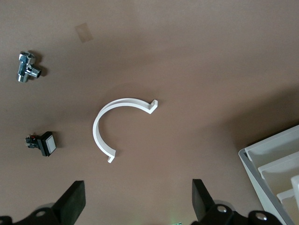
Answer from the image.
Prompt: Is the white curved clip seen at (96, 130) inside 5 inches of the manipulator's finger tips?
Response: No

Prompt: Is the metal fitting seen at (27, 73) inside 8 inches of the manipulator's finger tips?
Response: No

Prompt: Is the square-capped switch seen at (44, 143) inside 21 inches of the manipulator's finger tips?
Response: Yes

